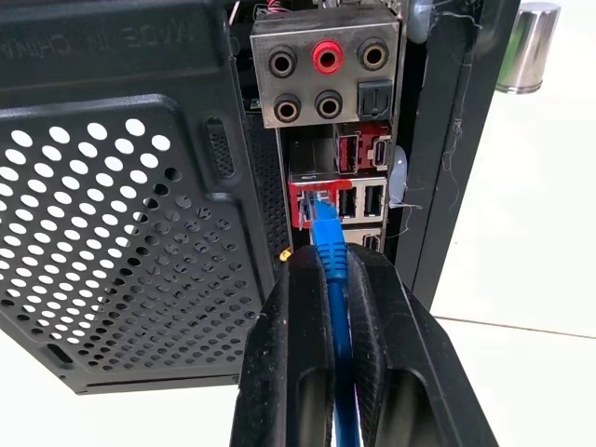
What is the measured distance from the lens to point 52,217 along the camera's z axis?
0.122 metres

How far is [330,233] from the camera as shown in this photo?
0.103m

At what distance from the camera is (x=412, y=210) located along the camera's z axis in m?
0.130

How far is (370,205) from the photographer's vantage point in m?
0.130

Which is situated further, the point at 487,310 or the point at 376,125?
the point at 487,310

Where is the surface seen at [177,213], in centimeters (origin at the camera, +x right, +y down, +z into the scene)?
(-3.9, -0.3, 12.4)

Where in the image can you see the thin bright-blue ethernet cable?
(328,244)

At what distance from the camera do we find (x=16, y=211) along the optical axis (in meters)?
0.119

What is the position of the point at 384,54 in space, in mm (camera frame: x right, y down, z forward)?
(23, -44, 95)

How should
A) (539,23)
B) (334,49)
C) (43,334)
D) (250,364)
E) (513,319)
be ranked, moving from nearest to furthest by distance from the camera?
(250,364)
(334,49)
(43,334)
(513,319)
(539,23)

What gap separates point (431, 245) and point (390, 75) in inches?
2.73

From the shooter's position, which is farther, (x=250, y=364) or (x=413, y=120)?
(x=413, y=120)

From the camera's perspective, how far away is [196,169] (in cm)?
11.3

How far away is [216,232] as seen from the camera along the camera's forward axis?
130 millimetres

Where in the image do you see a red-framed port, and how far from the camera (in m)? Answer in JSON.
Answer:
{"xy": [311, 200], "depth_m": 0.125}

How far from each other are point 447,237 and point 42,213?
0.470ft

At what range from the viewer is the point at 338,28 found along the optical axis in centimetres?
9.3

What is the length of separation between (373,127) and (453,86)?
2.4cm

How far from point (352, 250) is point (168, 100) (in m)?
0.063
